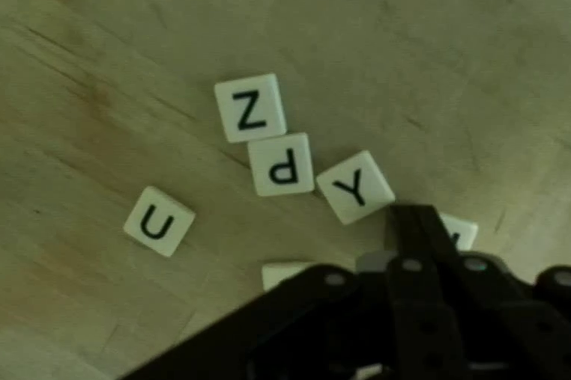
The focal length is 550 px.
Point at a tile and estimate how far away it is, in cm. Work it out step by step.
Location: (159, 221)
Opposite edges: (134, 207), (184, 236)
Apparent size = √((184 - 134)² + (236 - 207)²) = 58 px
True size ≈ 1.9 cm
Distance from the camera = focal length · true size / apparent size = 550 · 1.9 / 58 = 18.0 cm
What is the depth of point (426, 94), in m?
0.161
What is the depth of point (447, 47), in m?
0.156
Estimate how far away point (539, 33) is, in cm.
15.2
